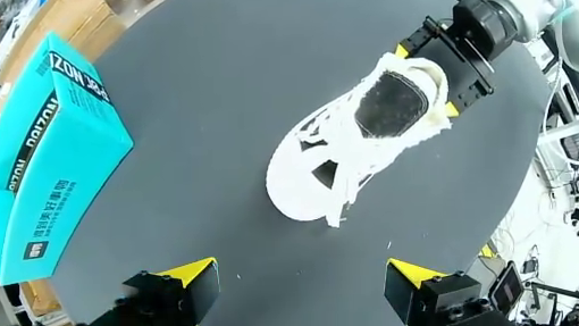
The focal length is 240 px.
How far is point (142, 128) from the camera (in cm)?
27.3
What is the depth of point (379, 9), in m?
0.314
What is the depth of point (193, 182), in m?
0.269
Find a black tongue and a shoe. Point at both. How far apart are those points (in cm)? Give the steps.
Black tongue: at (395, 103), depth ≈ 19.4 cm
Shoe: at (347, 141), depth ≈ 19.8 cm
Gap across the image ≈ 5.6 cm
Depth gap = 19.8 - 19.4 = 0.4 cm
Distance = √(gap across the image² + depth gap²) = √(5.6² + 0.4²) = 5.6 cm
